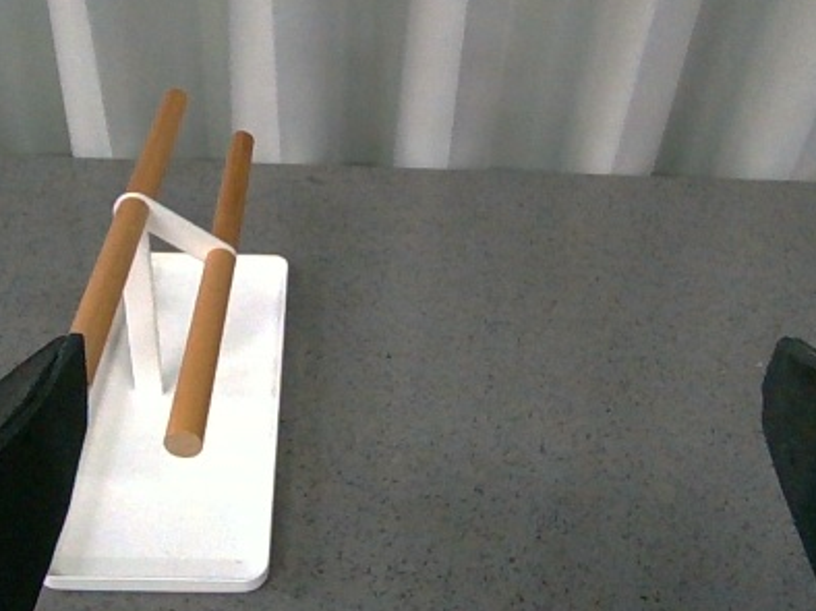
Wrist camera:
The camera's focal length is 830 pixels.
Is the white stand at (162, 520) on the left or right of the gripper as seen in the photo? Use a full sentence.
Relative to the gripper, the white stand at (162, 520) is on the left.

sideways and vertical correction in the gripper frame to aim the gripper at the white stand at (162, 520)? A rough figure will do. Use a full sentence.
To line the gripper up with the white stand at (162, 520) in its own frame, it should move 10 centimetres to the left and 26 centimetres down.

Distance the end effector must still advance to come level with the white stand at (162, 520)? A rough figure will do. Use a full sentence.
Projected onto the approach axis, the distance from the fingertips to the white stand at (162, 520) comes to 19 centimetres.

